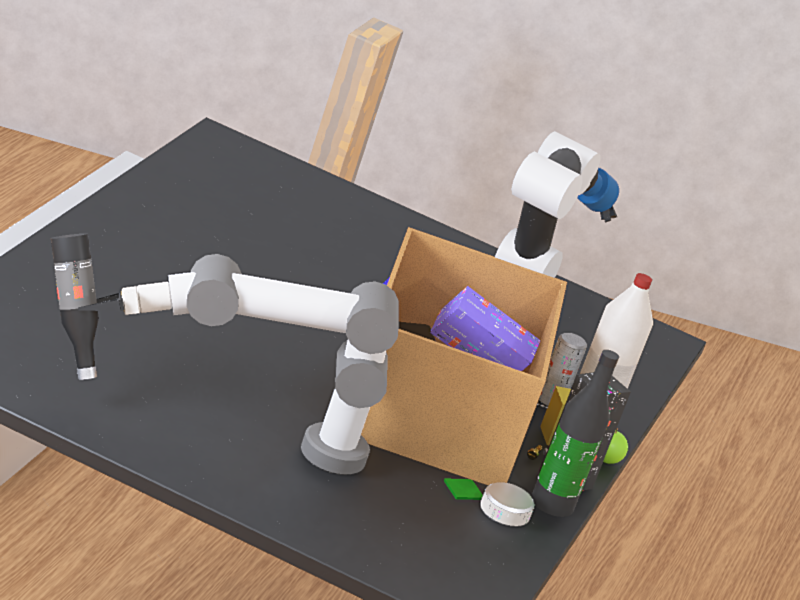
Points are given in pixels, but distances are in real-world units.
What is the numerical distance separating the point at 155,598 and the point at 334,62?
81.59 inches

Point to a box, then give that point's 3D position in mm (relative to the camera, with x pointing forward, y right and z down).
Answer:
(484, 331), at (4469, 147, 55)

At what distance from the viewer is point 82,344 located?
162.43 inches

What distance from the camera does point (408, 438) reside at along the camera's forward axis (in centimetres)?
432.3

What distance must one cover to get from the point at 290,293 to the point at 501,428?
443 mm

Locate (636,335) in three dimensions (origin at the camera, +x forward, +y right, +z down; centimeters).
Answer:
(449.8, 41.4, 6.2)

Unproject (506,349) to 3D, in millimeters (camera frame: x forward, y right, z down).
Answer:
(4481, 186, 86)

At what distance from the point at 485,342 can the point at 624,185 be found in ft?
8.84

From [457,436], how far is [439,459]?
0.181 feet

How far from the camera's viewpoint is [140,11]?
6.90 m

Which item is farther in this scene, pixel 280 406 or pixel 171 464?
pixel 280 406

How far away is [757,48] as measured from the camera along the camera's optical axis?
6.92 metres

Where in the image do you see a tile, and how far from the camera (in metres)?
(464, 489), 4.292 metres

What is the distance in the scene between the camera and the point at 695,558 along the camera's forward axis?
6.15m

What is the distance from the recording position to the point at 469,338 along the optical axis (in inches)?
176.85

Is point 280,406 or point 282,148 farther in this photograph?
point 282,148

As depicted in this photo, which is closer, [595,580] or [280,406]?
[280,406]

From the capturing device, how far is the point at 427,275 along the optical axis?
462.5 centimetres

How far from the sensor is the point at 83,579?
5329 mm
